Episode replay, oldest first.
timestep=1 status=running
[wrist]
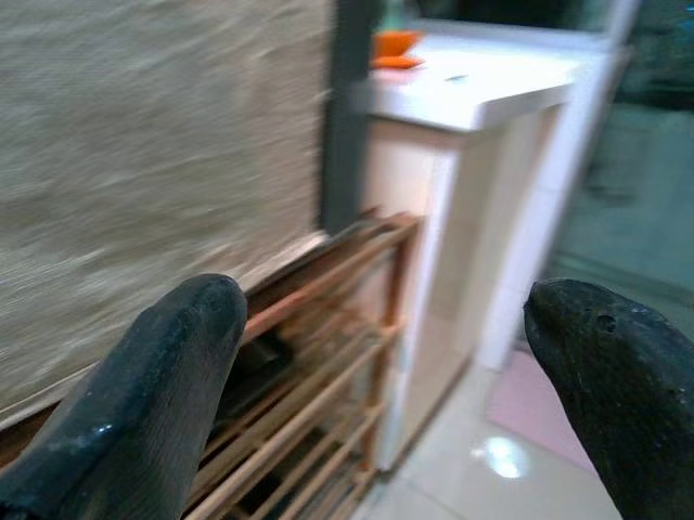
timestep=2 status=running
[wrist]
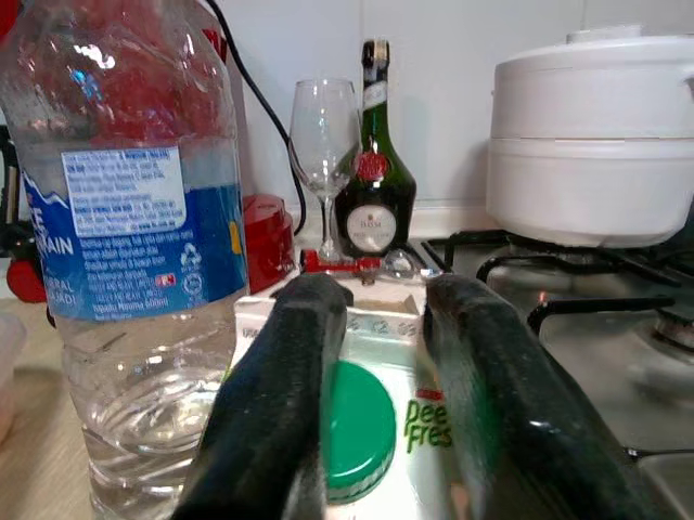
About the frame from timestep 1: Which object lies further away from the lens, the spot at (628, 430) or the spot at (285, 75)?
the spot at (285, 75)
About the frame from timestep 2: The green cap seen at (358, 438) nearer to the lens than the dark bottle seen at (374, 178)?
yes
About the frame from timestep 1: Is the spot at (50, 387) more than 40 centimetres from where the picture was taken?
no
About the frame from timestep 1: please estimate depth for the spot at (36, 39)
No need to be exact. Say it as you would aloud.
nineteen centimetres
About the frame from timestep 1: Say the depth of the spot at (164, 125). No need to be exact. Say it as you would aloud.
twenty-five centimetres
